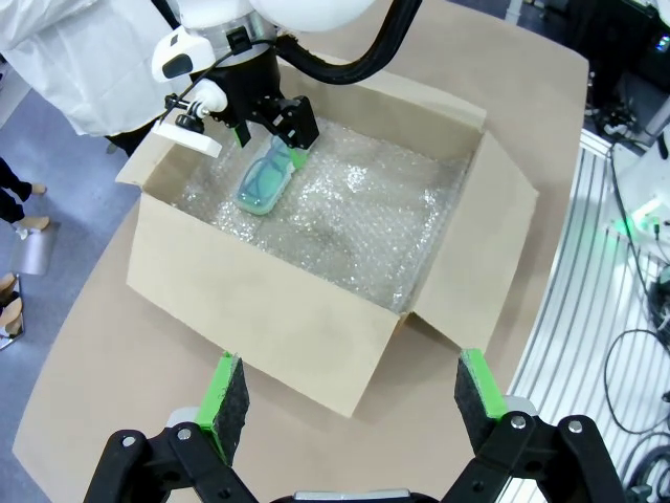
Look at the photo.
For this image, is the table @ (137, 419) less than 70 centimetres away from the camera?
Yes.
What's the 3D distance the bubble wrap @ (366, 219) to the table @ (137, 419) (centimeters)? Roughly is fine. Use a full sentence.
The vector from the bubble wrap @ (366, 219) to the table @ (137, 419) has a length of 41 centimetres.
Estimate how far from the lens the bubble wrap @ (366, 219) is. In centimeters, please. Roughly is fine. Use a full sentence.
The scene depth at the bubble wrap @ (366, 219) is 49 centimetres.
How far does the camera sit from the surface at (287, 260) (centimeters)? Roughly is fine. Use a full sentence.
Relative to the camera, the surface at (287, 260) sits at a depth of 48 centimetres.
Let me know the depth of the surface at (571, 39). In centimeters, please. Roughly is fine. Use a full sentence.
The range from the camera to the surface at (571, 39) is 150 centimetres.
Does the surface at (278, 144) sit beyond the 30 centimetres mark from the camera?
Yes.
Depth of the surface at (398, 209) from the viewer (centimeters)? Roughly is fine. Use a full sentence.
From the viewpoint of this photo, the surface at (398, 209) is 49 centimetres away.
